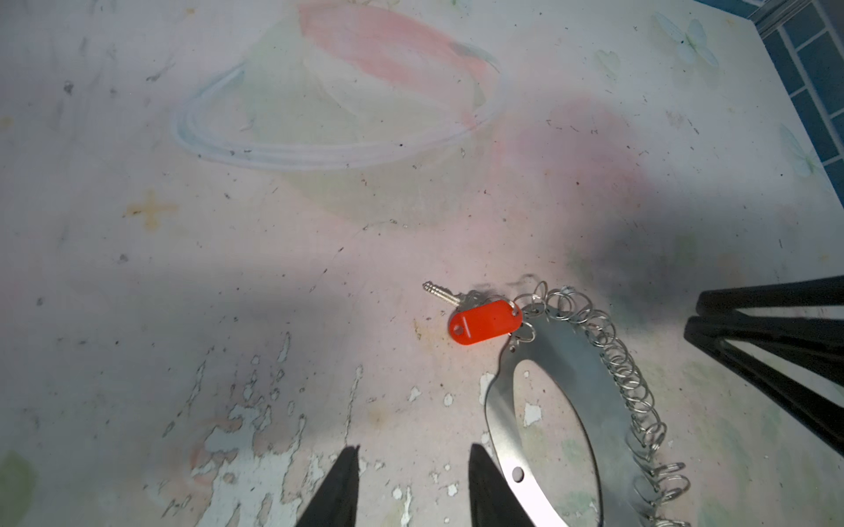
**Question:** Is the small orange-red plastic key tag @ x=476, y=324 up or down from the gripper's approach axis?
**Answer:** down

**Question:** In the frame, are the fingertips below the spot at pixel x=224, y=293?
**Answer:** yes

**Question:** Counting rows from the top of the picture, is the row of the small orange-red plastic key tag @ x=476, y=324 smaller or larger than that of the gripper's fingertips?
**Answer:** smaller

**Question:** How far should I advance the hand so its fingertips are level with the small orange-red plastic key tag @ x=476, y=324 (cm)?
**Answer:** 9.9 centimetres

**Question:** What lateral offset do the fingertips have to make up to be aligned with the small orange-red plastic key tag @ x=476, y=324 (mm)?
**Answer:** right by 42 millimetres

